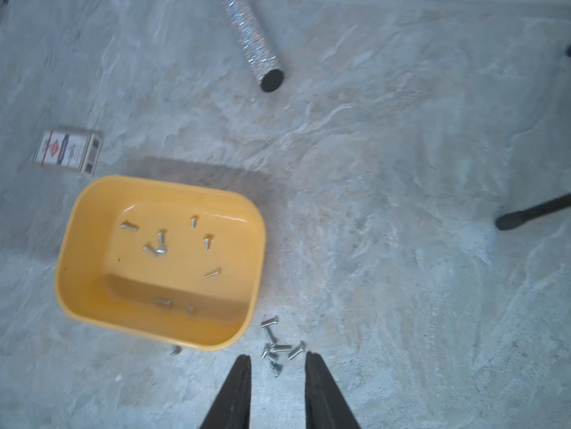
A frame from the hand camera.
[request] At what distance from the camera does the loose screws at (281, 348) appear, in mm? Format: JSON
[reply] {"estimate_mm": 302}
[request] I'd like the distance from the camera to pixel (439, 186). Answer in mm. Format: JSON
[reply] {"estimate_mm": 327}
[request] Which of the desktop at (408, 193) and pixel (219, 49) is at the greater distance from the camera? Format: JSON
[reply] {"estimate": "pixel (219, 49)"}
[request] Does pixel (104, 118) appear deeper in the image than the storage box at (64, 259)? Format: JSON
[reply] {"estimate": true}
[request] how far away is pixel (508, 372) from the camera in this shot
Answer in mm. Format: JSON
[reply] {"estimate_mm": 279}
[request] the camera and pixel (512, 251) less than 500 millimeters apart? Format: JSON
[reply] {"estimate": true}
